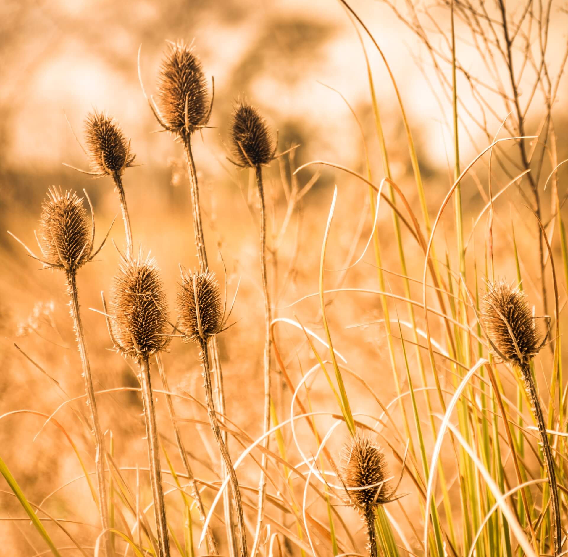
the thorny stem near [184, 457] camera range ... 50 cm
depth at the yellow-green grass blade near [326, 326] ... 46 cm
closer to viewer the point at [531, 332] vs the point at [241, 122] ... The point at [531, 332]
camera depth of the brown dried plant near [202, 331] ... 41 cm
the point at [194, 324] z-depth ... 42 cm
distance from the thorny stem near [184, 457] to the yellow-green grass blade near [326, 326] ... 17 cm
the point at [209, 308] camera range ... 42 cm
